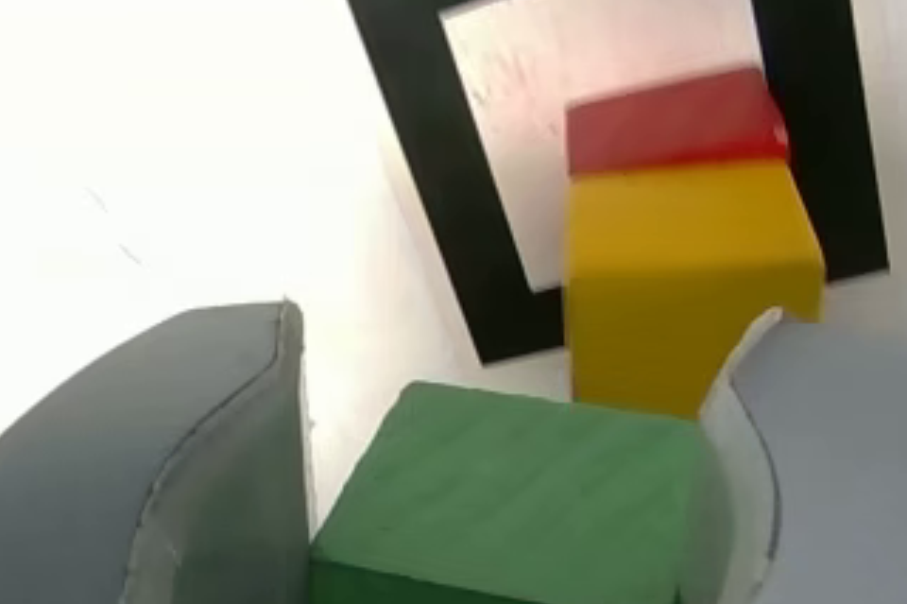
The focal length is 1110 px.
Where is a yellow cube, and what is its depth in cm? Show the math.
Position in the image: (690, 250)
Edges: (565, 289), (820, 289)
Span in pixels = 820 - 565 = 255 px
Real span: about 4.0 cm
Depth = focal length * real span / span in pixels = 1110 * 4.0 / 255 = 17.4 cm
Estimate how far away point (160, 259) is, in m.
0.289
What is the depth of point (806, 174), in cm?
24.5
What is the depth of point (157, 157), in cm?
27.2
